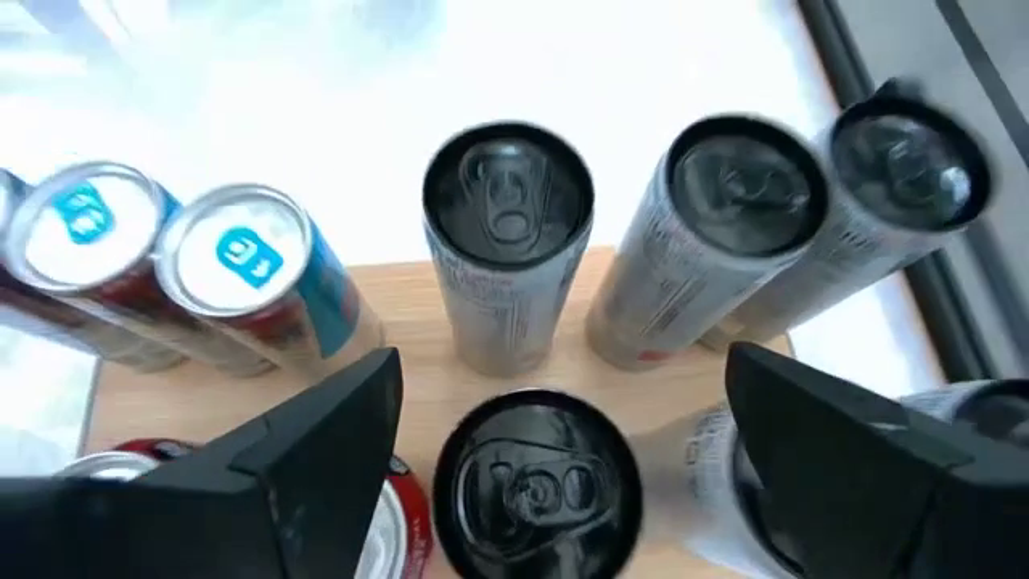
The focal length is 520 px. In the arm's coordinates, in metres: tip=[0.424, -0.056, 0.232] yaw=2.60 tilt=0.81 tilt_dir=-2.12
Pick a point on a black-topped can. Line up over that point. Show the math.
Black-topped can: at (539, 481)
Where the gripper would land: (547, 419)
Gap right in the picture ~ -0.002 m
Gap up in the picture ~ -0.016 m
Picture right, in the arm's axes = (cos(yaw), sin(yaw)) = (cos(2.60), sin(2.60)) = (-0.857, 0.516)
Picture up, in the arm's axes = (-sin(yaw), cos(yaw)) = (-0.516, -0.857)
Move = gap right * picture right + gap up * picture up = -0.002 * (-0.857, 0.516) + (-0.016) * (-0.516, -0.857) = (0.010, 0.013) m
Goal = tip + move = (0.424, -0.056) + (0.010, 0.013) = (0.434, -0.043) m
Distance to move = sqrt(0.010**2 + 0.013**2) = 0.016 m
Lined up before the move (within 0.02 m)? 0.016 < 0.02, so yes
